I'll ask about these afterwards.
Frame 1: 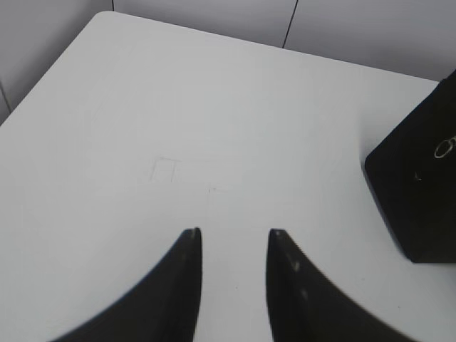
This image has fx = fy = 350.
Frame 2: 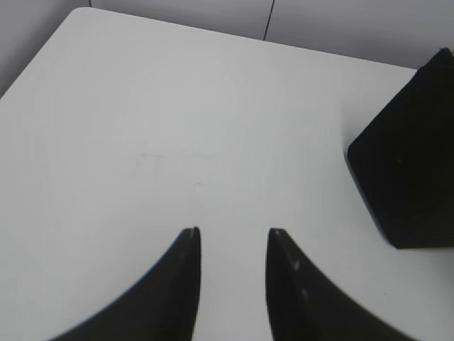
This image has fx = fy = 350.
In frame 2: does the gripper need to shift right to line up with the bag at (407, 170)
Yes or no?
Yes

